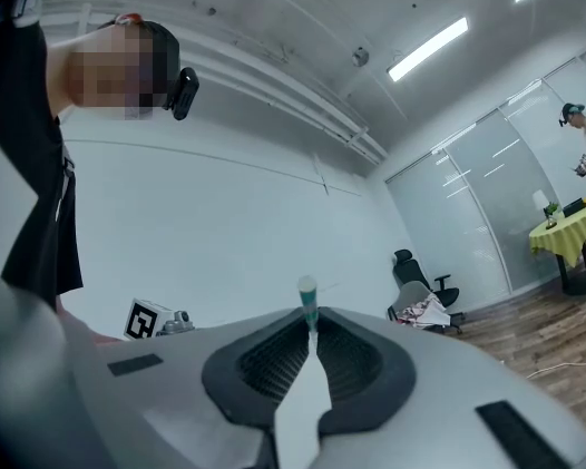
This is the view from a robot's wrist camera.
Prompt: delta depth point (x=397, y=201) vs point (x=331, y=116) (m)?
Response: Point (x=397, y=201) is 0.68 m farther back.

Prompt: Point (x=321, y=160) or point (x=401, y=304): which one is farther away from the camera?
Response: I think point (x=321, y=160).

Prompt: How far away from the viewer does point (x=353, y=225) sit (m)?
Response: Estimated at 1.83 m.

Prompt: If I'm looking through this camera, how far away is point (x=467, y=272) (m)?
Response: Roughly 1.50 m.

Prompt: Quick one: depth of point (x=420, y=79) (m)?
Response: 1.51 m or so.

